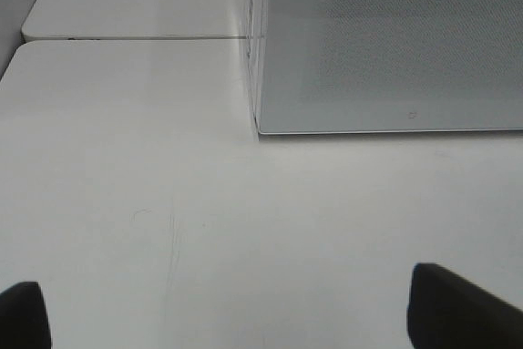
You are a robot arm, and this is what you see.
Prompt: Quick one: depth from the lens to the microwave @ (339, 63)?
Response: Around 45.8 centimeters.

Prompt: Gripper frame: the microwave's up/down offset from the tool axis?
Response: 3.4 centimeters up.

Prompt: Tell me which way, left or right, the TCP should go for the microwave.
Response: Right.

